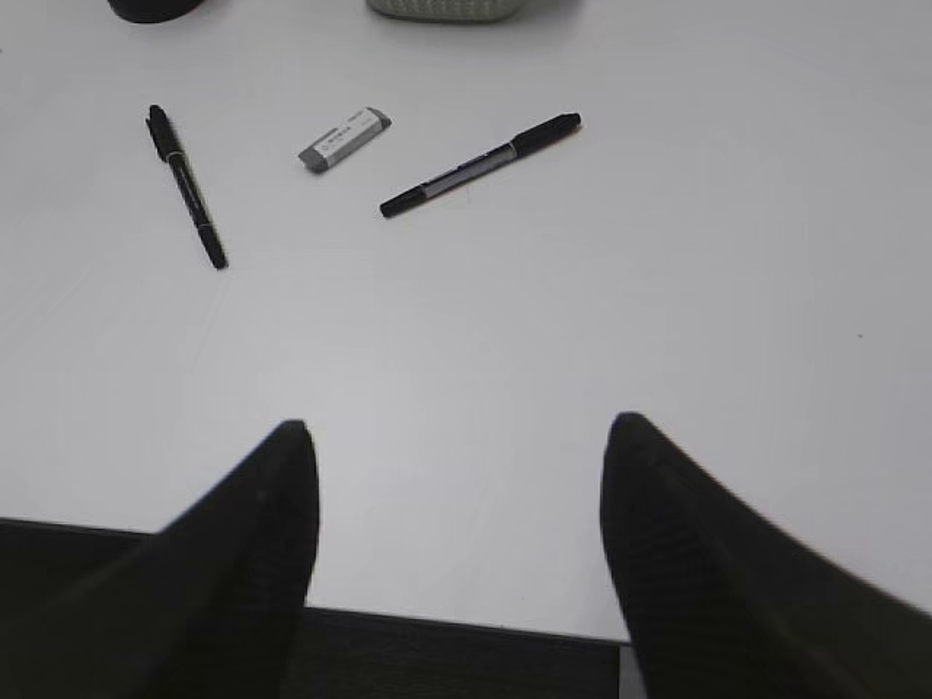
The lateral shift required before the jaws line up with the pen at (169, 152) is 17.5 centimetres to the left.
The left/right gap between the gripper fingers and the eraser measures 6.6 centimetres to the left.
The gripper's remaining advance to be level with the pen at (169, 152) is 35.6 centimetres.
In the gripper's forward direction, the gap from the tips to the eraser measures 35.3 centimetres.
